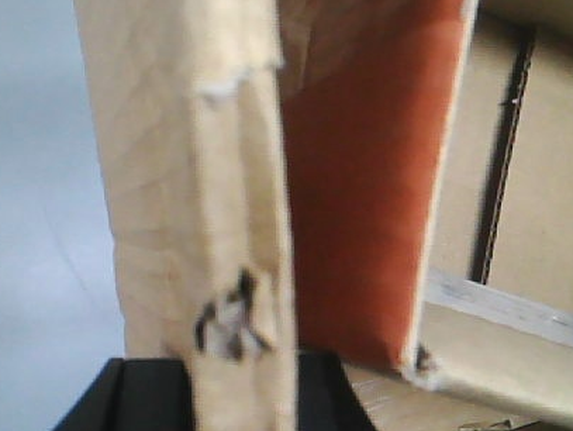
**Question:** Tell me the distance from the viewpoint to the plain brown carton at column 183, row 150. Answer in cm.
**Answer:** 10 centimetres or so.

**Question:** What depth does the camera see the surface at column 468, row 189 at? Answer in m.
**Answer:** About 0.34 metres.

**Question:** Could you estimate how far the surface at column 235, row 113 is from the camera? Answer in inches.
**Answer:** Maybe 4 inches.

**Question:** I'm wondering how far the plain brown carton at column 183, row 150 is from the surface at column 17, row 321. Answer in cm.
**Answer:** Roughly 117 centimetres in a straight line.

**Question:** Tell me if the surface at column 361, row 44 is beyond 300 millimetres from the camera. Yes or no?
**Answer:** no

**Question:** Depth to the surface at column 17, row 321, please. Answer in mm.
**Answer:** Somewhere near 1163 millimetres.

